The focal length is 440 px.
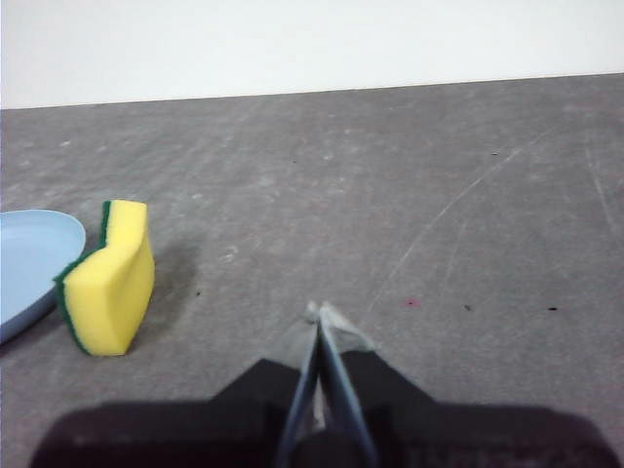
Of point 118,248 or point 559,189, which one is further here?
point 559,189

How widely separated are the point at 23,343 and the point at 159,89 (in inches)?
24.23

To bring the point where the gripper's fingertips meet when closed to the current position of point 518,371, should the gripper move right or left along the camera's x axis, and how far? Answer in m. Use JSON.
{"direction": "right", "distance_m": 0.114}

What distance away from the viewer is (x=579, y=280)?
12.24 inches

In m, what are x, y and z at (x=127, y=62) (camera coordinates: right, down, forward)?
(-0.347, -0.306, 0.796)

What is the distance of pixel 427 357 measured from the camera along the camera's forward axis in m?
0.268

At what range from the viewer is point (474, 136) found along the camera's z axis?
1.760 feet

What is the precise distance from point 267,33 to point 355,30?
0.480 feet

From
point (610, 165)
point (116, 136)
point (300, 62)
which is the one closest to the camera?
point (610, 165)

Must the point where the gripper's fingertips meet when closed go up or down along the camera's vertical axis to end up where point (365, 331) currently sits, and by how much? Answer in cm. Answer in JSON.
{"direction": "down", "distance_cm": 4.0}

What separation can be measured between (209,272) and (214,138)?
0.315 meters

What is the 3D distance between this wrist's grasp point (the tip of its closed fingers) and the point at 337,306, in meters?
0.181

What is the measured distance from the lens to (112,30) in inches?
30.18

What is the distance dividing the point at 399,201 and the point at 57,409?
1.036 feet

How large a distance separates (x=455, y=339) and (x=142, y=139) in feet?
1.791

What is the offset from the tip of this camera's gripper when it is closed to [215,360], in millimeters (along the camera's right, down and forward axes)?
(-66, 56, 148)

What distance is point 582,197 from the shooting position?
1.309 feet

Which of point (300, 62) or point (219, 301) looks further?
point (300, 62)

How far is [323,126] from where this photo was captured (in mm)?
621

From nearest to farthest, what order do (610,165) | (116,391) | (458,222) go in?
(116,391), (458,222), (610,165)

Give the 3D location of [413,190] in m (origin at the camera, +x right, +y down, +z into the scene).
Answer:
(0.095, -0.042, 0.442)

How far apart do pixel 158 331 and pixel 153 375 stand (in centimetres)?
4.0

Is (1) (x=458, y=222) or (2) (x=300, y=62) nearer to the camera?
(1) (x=458, y=222)

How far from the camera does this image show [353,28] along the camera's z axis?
715mm

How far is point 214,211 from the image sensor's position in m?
0.448

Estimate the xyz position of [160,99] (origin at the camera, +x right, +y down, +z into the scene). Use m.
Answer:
(-0.298, -0.248, 0.825)

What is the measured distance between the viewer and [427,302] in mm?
307
